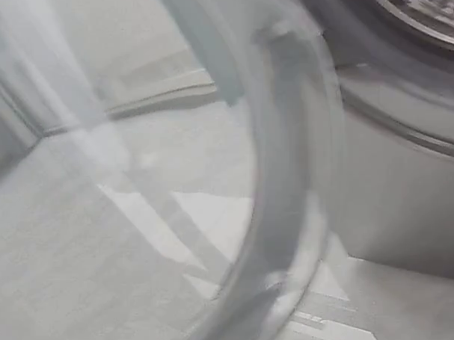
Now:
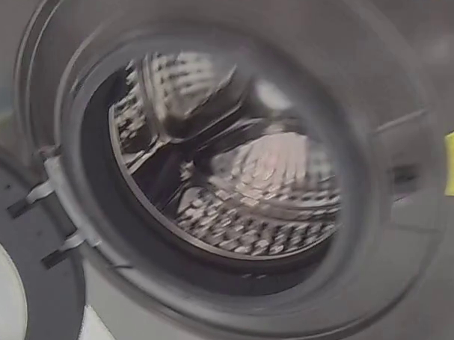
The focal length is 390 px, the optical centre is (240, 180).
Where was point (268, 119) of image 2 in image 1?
out of view
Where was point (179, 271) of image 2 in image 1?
[427, 65]
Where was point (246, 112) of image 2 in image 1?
out of view
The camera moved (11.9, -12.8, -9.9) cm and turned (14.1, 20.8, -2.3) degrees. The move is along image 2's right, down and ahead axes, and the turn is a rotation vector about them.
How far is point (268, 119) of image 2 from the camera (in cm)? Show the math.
In image 1: out of view, so can't triangulate
Estimated depth ≈ 63.8 cm
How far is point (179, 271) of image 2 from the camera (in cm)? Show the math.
In image 1: (427, 65)
Lens distortion: too large to triangulate
Estimated depth ≈ 48.4 cm
